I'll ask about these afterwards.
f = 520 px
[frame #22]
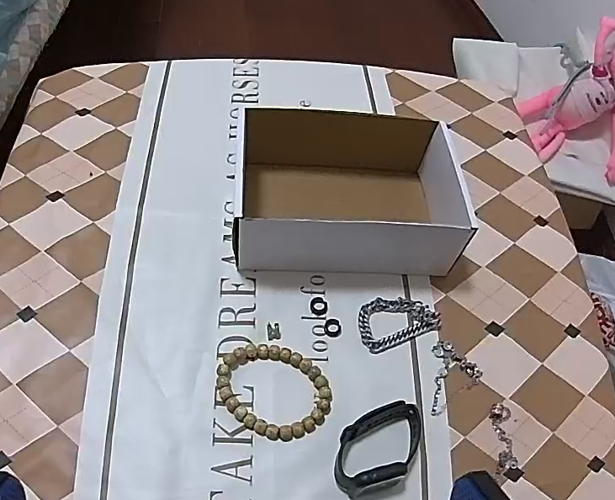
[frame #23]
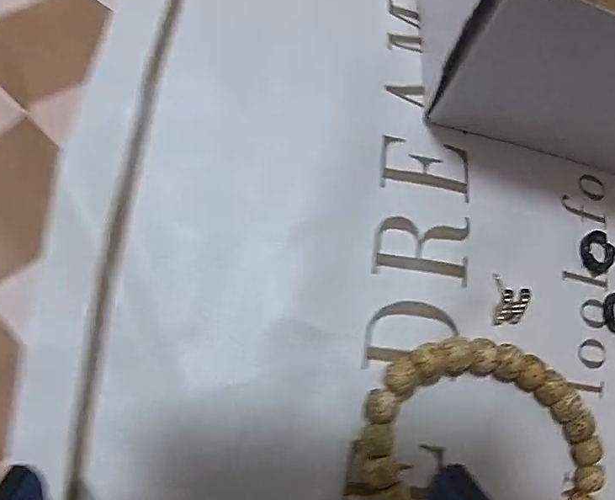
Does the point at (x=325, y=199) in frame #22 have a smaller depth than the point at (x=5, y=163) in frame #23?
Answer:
no
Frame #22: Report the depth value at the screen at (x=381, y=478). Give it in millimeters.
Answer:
309
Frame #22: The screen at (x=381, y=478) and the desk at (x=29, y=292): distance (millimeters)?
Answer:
312
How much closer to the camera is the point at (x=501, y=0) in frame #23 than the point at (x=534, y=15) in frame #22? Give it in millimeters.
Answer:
1109
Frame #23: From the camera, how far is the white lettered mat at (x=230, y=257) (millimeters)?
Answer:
143
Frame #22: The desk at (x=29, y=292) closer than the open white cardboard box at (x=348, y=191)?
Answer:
yes
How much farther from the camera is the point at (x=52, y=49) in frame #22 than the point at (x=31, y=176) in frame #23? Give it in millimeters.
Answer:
1145
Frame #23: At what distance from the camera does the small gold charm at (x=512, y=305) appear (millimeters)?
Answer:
148
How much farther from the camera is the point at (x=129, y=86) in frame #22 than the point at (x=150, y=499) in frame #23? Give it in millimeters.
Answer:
414
